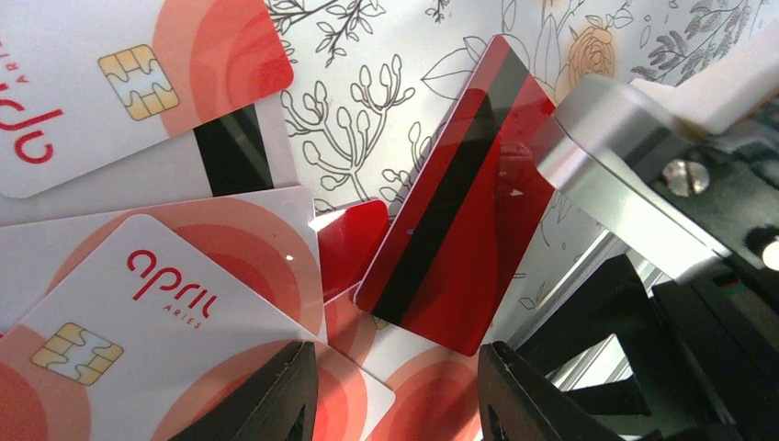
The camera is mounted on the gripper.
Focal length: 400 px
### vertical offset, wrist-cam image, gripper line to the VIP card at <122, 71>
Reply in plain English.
6.6 cm up.

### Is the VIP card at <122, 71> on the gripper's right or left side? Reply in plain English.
I'd say left.

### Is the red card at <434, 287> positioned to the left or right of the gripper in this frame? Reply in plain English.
I'm going with right.

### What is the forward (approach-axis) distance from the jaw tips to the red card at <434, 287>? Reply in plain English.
2.6 cm more.

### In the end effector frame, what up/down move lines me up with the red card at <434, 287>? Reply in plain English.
That's 0.4 cm up, gripper frame.

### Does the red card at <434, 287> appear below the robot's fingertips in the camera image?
No.

